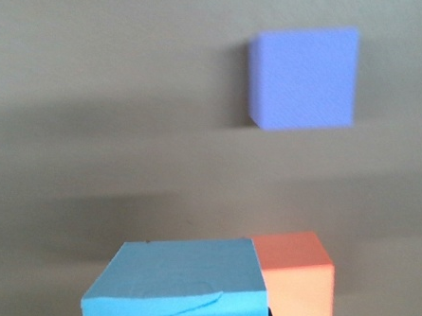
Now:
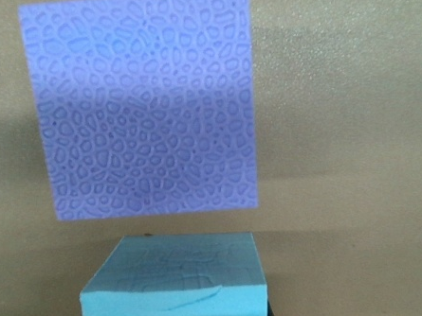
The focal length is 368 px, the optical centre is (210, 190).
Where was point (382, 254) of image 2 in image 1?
[398, 161]
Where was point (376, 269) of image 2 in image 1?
[394, 169]
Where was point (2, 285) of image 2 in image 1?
[180, 177]
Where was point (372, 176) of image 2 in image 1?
[396, 115]
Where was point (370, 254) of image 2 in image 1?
[391, 161]
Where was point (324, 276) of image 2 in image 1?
[365, 174]
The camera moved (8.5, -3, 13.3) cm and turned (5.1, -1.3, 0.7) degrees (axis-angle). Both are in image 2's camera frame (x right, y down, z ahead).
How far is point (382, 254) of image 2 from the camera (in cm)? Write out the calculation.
Same point in image 1: (398, 161)
Lens distortion: small
Without the rotation = (398, 161) rotated by (-5.1, 1.3, -0.7) degrees = (408, 191)
Shift in y = 191 − 254 = -63 px
Pixels from centre = 191 − 190 = 1 px
Depth = (focal length × move down − pixels from centre × move ahead) ÷ shift = (368 × (-3) − 1 × 13.3) ÷ (-63) = (-1104 − 13.3) ÷ (-63) = -1117.3 ÷ (-63) = 17.7 cm
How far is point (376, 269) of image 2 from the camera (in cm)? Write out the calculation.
Same point in image 1: (394, 169)
Lens distortion: small
Without the rotation = (394, 169) rotated by (-5.1, 1.3, -0.7) degrees = (404, 199)
Shift in y = 199 − 269 = -70 px
Pixels from centre = 199 − 190 = 9 px
Depth = (focal length × move down − pixels from centre × move ahead) ÷ shift = (368 × (-3) − 9 × 13.3) ÷ (-70) = (-1104 − 119.7) ÷ (-70) = -1223.7 ÷ (-70) = 17.5 cm
